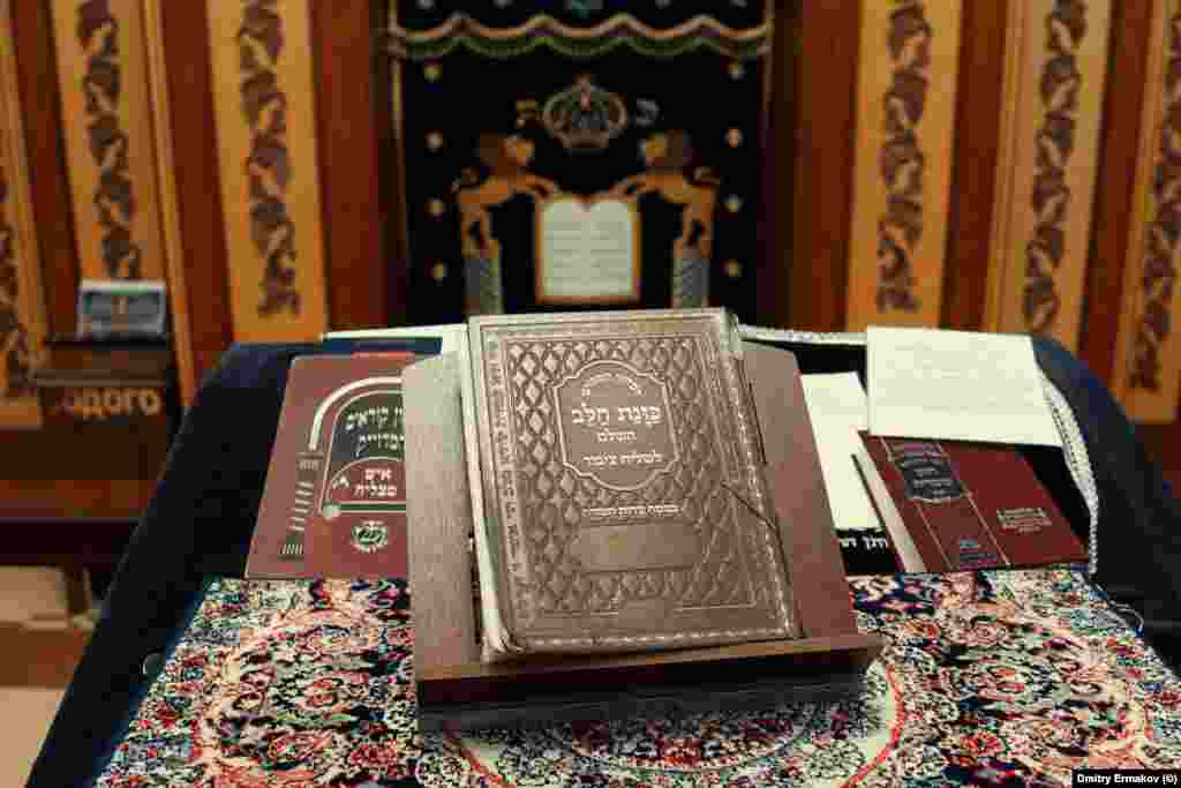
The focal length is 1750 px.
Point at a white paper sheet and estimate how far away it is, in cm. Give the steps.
Position in the image: (955, 388)
Endpoints: (869, 368), (1047, 404)
Apparent size = √((1047 − 869)² + (404 − 368)²) = 182 px
Physical size ≈ 18.9 cm
Depth = focal length × physical size / apparent size = 1750 × 18.9 / 182 = 181.7 cm
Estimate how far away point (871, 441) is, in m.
1.758
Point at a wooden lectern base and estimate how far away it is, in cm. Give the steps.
Position in the image: (633, 673)
Endpoints: (410, 577), (849, 601)
Apparent size = √((849 − 410)² + (601 − 577)²) = 440 px
Physical size ≈ 35.1 cm
Depth = focal length × physical size / apparent size = 1750 × 35.1 / 440 = 139.6 cm
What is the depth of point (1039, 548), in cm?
163.3
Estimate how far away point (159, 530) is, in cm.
164.4
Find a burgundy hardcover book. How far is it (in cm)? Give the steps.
Position in the image: (972, 505)
Endpoints: (862, 437), (1085, 555)
Apparent size = √((1085 − 862)² + (555 − 437)²) = 252 px
Physical size ≈ 24.3 cm
Depth = focal length × physical size / apparent size = 1750 × 24.3 / 252 = 168.8 cm
